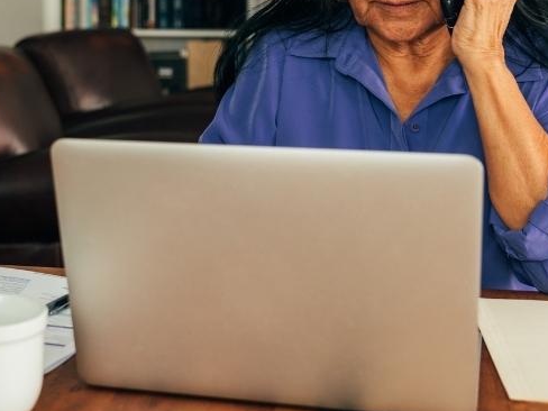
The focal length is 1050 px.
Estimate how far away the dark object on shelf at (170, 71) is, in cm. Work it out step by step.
Edge pixels: (167, 50), (168, 93)
True size ≈ 22.2 cm
Size in the image = √((168 − 167)² + (93 − 50)²) = 43 px
Depth = focal length × true size ÷ size in the image = 1050 × 22.2 ÷ 43 = 542.1 cm
